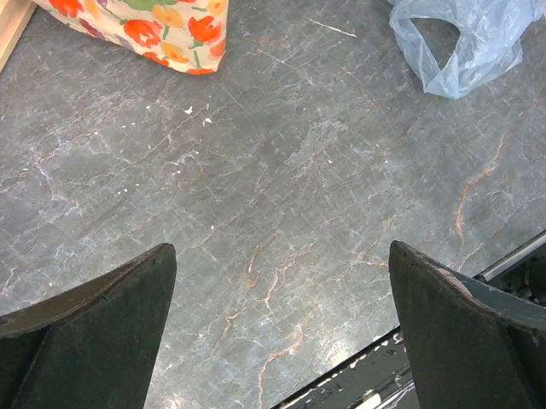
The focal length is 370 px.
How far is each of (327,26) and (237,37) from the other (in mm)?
125

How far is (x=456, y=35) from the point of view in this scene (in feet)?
1.772

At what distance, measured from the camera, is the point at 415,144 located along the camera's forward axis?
1.634 ft

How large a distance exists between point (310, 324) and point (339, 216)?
136 mm

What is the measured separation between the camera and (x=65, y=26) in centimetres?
42.2

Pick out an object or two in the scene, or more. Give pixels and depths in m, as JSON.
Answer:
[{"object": "floral bag", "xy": [148, 26], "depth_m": 0.352}]

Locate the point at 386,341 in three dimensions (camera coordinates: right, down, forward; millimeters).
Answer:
(141, 169, 448)

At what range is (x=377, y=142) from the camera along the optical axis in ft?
1.594

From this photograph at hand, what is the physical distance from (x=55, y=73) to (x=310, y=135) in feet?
0.984

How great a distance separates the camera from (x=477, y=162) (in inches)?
20.28

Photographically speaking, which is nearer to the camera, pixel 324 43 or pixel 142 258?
pixel 142 258

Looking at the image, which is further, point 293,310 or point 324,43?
point 324,43

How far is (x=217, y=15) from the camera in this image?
322 millimetres

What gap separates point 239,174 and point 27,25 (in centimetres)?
28.5

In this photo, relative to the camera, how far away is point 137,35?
370 mm

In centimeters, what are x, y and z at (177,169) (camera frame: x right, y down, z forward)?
(-10.9, -4.0, 42.7)

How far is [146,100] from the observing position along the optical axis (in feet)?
1.415

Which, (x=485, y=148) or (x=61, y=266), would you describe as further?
(x=485, y=148)
